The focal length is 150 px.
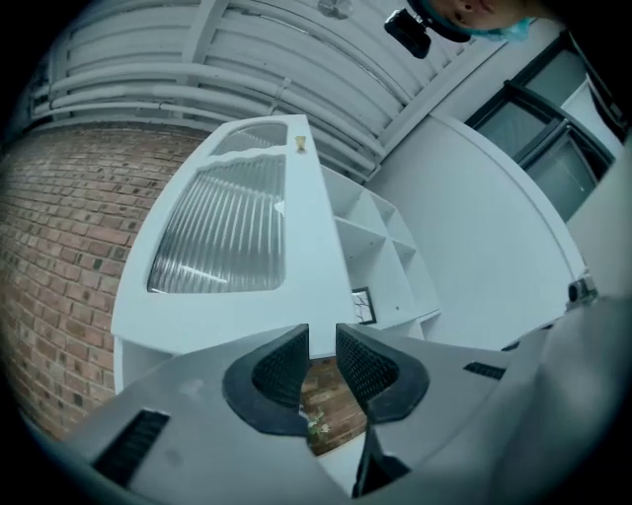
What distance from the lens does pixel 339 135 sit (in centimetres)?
118.6

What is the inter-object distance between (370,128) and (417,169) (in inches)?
26.15

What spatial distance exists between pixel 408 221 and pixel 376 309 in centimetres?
92.6

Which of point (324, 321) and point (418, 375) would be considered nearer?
point (418, 375)

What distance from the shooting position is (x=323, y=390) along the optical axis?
0.421 meters

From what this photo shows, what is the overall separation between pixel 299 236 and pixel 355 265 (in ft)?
1.900

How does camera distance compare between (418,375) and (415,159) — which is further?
(415,159)

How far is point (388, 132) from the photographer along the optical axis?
3.937 feet

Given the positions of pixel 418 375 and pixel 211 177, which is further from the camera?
pixel 211 177

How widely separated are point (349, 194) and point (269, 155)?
578 mm

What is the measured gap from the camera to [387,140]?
1213mm

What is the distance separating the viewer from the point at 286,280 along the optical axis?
0.425 ft

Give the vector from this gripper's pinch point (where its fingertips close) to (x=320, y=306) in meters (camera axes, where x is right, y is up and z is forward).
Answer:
(-0.006, 0.007, 0.012)

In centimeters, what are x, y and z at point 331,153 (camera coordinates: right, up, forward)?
(11.8, 85.6, 115.3)

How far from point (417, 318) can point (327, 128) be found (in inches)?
59.18

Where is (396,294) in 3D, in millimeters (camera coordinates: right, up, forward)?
(285, -155, 492)

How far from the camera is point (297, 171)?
19.6 centimetres

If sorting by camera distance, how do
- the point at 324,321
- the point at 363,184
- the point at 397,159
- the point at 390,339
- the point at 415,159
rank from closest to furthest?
the point at 390,339, the point at 324,321, the point at 415,159, the point at 397,159, the point at 363,184

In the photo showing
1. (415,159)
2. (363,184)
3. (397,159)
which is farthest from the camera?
(363,184)

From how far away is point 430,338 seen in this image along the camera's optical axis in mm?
542

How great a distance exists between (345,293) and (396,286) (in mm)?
464

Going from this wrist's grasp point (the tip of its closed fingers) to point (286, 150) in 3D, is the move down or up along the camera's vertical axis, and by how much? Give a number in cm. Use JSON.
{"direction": "up", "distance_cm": 23.2}

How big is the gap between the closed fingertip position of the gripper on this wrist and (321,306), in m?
0.015

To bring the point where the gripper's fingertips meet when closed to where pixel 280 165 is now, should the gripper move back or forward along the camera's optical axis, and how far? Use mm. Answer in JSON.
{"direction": "forward", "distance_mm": 105}

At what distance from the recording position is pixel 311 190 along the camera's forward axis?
175mm

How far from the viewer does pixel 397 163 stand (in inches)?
49.42

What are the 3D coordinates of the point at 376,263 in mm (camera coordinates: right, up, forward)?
(243, -50, 588)
